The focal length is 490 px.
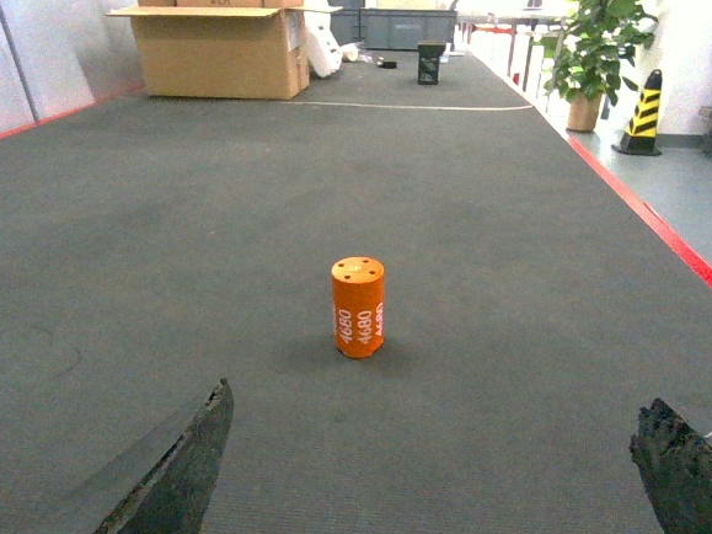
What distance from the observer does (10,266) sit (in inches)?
23.01

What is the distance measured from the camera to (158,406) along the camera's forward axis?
1.244ft

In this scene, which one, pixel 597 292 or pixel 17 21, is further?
pixel 17 21

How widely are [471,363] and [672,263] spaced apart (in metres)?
0.337

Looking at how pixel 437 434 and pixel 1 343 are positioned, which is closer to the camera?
pixel 437 434

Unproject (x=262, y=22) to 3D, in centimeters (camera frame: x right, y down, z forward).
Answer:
(-25.8, -68.0, 139.2)

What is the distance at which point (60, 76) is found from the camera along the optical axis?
1363mm

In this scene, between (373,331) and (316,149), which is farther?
(316,149)

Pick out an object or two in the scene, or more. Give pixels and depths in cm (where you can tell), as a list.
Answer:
- green plant [592,41]
- orange cap [358,305]: 40.2 cm

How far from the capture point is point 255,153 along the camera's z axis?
996 millimetres

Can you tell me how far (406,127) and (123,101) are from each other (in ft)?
2.917

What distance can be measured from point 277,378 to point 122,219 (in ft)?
1.419

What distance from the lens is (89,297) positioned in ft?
1.713

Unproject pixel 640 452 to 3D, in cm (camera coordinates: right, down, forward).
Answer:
(5.7, 3.7, 9.5)

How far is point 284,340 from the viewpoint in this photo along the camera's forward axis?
0.451 m

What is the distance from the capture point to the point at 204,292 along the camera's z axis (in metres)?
0.527

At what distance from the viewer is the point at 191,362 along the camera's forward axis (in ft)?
1.394

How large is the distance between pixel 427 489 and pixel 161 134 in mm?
1060
